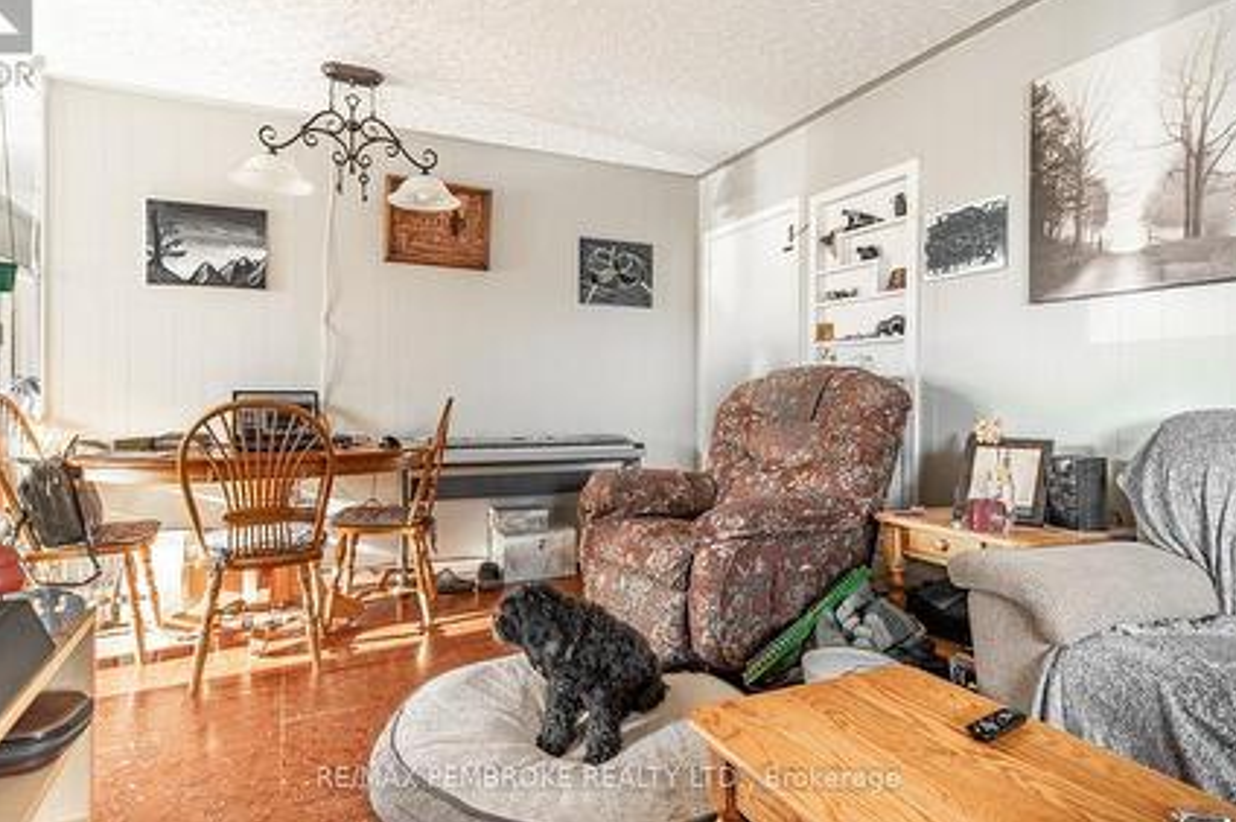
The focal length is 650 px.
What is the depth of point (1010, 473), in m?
2.05
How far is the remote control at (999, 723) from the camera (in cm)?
108.1
